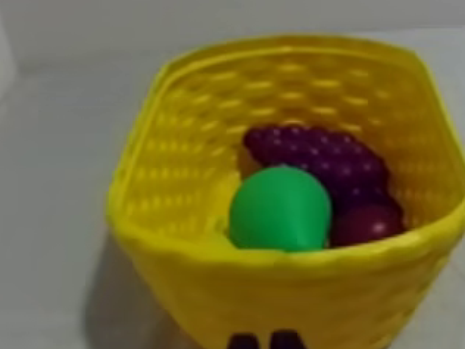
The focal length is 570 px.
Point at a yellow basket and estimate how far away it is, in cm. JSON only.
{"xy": [197, 249], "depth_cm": 23.8}
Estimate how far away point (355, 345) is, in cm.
28.2
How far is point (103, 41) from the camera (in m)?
0.656
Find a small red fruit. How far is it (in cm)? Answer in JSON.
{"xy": [367, 221], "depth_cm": 33.9}
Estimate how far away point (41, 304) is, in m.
0.384
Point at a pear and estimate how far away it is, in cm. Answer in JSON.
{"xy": [280, 209], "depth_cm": 33.1}
